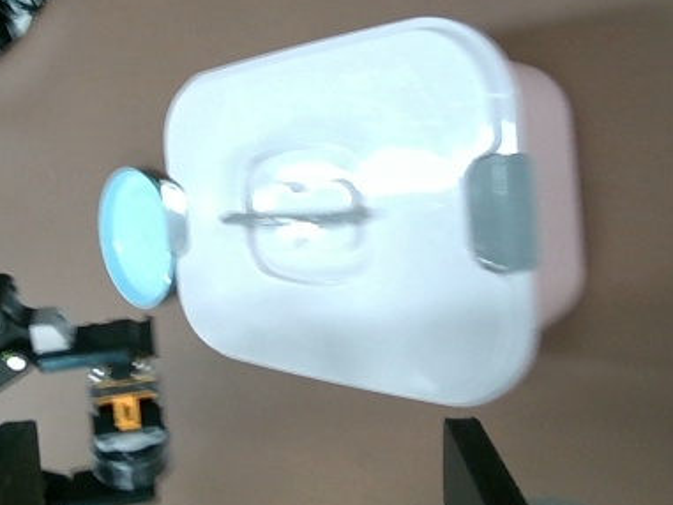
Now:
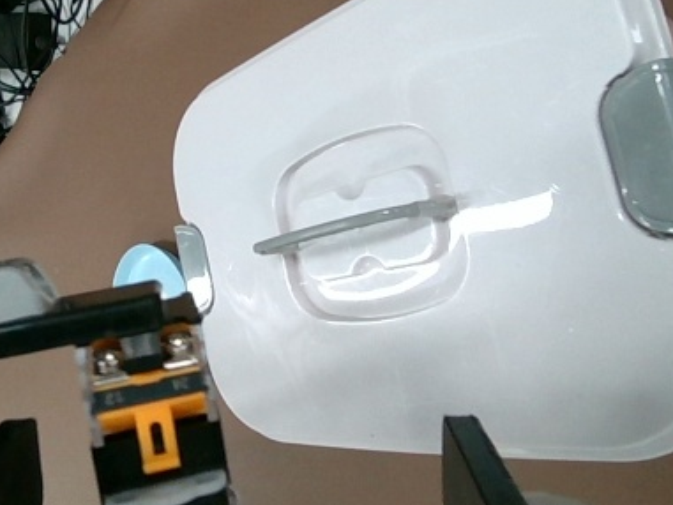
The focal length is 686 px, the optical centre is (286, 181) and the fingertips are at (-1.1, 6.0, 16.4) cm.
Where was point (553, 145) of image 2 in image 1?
[435, 192]
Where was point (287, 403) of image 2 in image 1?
[235, 329]
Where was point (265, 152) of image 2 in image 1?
[238, 143]
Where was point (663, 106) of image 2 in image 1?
[503, 186]
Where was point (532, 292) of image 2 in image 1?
[409, 287]
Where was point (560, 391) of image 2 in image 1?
[418, 355]
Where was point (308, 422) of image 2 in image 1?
[247, 345]
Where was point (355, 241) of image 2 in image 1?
[297, 225]
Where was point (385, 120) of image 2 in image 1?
[328, 143]
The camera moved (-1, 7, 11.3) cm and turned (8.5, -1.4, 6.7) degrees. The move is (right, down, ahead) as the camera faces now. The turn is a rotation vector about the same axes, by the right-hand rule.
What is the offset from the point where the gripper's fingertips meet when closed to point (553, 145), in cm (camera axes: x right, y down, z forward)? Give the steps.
Match in image 1: (435, 192)
Lens distortion: small
Without the rotation = (435, 192) rotated by (-8.5, 1.4, -6.7) degrees = (461, 276)
Parallax in y = 276 - 145 = 131 px
Pixels from centre = 276 - 181 = 95 px
Depth = (focal length * move down - pixels from centre * move ahead) / parallax = (686 * 7 - 95 * 11.3) / 131 = (4802 - 1073.5) / 131 = 3728.5 / 131 = 28.5 cm
Right of the camera = (x - centre x) * depth / focal length = (553 - 286) * 28.5 / 686 = 11.1 cm
Down from the camera = (y - centre y) * depth / focal length = (145 - 181) * 28.5 / 686 = -1.5 cm
From the fingertips = (right, down, depth) - fingertips = (11.1, -1.5, 28.5) - (-1.1, 6.0, 16.4) = (12.2, -7.5, 12.1) cm
Is that point where the fingertips would close? no
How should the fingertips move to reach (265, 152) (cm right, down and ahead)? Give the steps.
Match in image 1: (238, 143)
Lens distortion: small
Without the rotation = (238, 143) rotated by (-8.5, 1.4, -6.7) degrees = (257, 250)
Parallax in y = 250 - 152 = 98 px
Pixels from centre = 250 - 181 = 69 px
Depth = (focal length * move down - pixels from centre * move ahead) / parallax = (686 * 7 - 69 * 11.3) / 98 = (4802 - 779.7) / 98 = 4022.3 / 98 = 41.0 cm
Right of the camera = (x - centre x) * depth / focal length = (265 - 286) * 41.0 / 686 = -1.3 cm
Down from the camera = (y - centre y) * depth / focal length = (152 - 181) * 41.0 / 686 = -1.7 cm
From the fingertips = (right, down, depth) - fingertips = (-1.3, -1.7, 41.0) - (-1.1, 6.0, 16.4) = (-0.2, -7.7, 24.6) cm
Is that point where the fingertips would close? no
